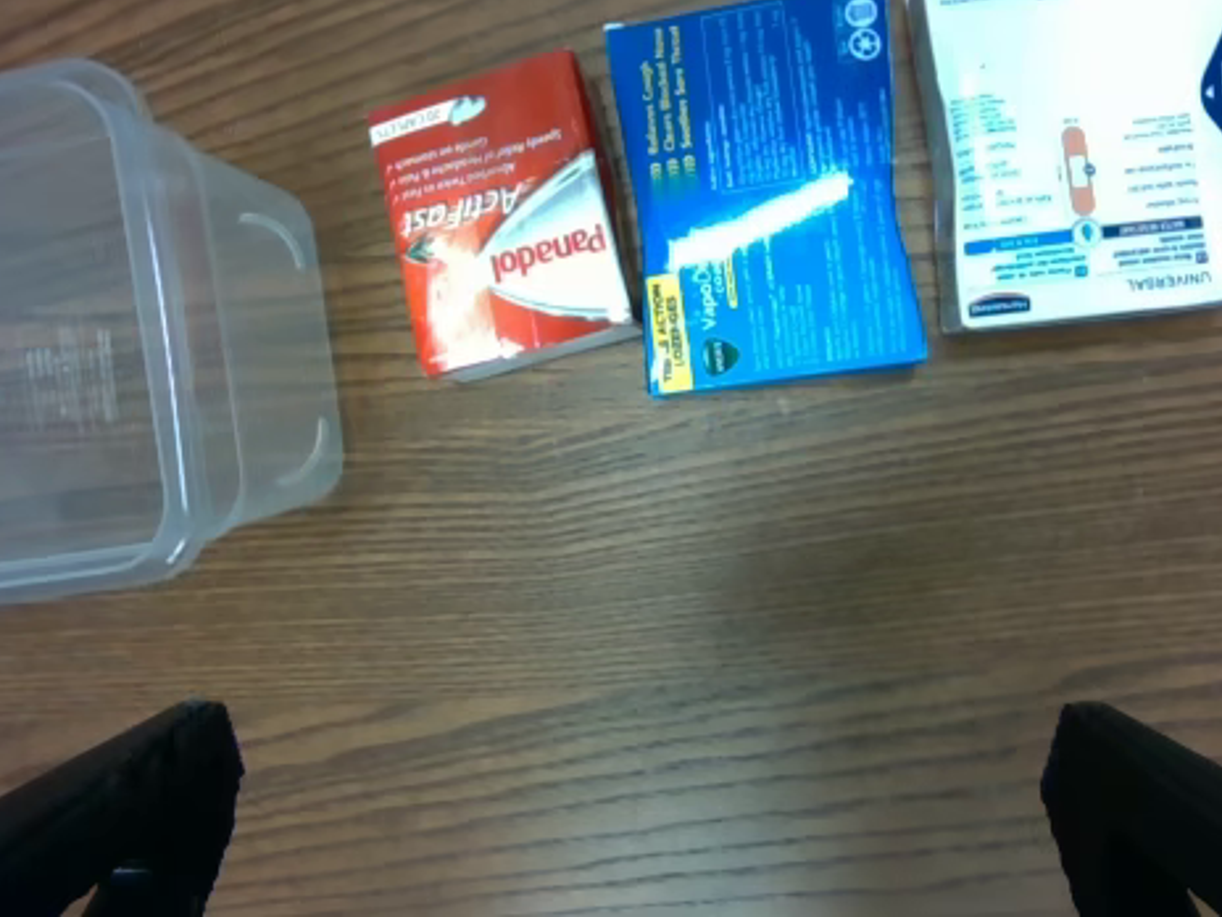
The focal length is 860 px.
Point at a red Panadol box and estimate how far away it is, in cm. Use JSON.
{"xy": [501, 220], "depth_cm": 26.4}
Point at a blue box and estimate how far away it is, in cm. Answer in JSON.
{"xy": [757, 185], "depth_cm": 24.6}
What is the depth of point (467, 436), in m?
0.301
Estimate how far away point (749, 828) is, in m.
0.290
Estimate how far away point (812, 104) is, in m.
0.243
